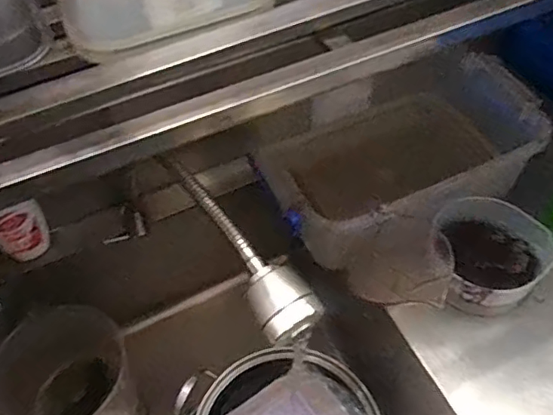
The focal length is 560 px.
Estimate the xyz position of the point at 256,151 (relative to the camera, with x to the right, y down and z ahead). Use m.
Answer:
(-0.032, -0.090, 0.875)

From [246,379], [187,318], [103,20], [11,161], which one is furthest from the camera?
[187,318]

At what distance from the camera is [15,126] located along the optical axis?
0.364 m

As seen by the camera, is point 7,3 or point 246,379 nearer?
point 7,3

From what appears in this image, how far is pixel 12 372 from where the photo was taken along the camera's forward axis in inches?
30.38

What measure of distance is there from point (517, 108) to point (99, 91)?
24.51 inches

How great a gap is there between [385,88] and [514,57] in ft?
0.650

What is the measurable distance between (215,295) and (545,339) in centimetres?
55.6

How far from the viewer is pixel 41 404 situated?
0.823 m

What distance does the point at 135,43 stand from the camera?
40.6 centimetres

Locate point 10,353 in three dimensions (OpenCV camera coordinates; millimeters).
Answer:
(-357, 194, 757)

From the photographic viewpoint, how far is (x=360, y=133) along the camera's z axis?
0.910 meters

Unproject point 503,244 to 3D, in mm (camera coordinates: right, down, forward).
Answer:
(298, 48, 744)

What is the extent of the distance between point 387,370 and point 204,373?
28.5 cm

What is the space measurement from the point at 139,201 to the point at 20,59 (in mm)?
438

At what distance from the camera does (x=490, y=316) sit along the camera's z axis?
742mm

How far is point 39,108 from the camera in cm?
37.4

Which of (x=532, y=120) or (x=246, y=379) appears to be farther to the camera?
(x=246, y=379)

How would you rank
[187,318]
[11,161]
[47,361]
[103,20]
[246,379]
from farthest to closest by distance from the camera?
1. [187,318]
2. [246,379]
3. [47,361]
4. [103,20]
5. [11,161]

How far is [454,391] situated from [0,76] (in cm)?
58.4

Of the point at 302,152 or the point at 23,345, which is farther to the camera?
the point at 302,152

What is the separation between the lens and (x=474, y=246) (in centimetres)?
74.0

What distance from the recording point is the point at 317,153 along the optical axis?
917mm
